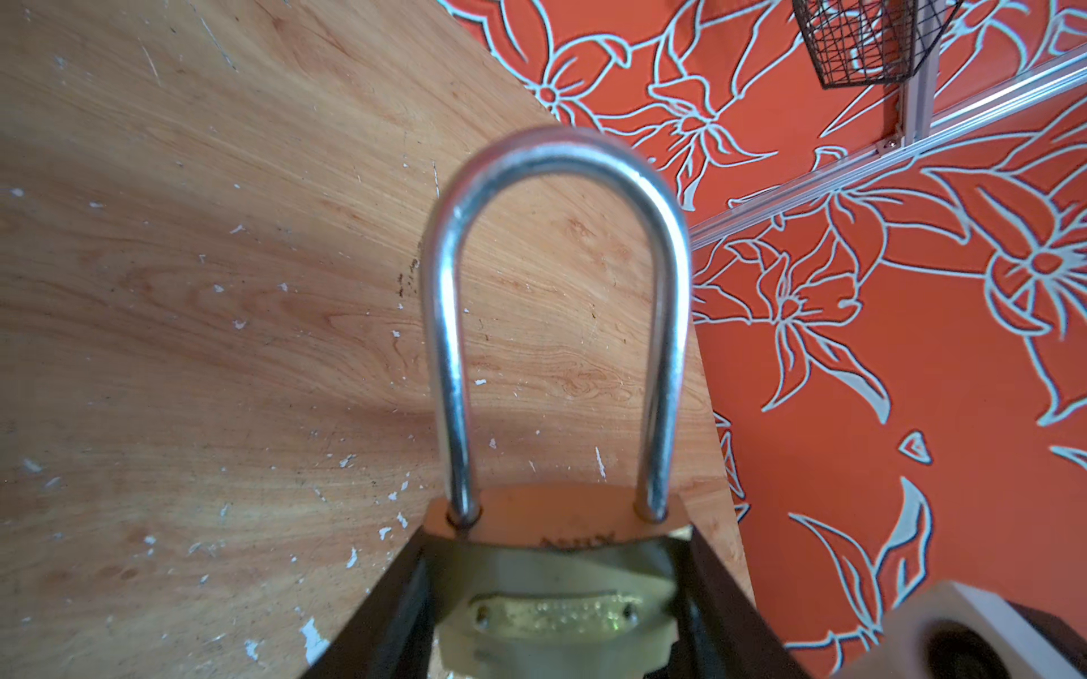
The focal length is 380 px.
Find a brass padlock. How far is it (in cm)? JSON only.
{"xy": [549, 559], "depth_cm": 7.1}
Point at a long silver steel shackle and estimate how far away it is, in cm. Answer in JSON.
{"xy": [556, 149], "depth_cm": 5.6}
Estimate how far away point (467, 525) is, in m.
0.08
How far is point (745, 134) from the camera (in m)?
0.61
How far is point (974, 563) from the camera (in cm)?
50.3
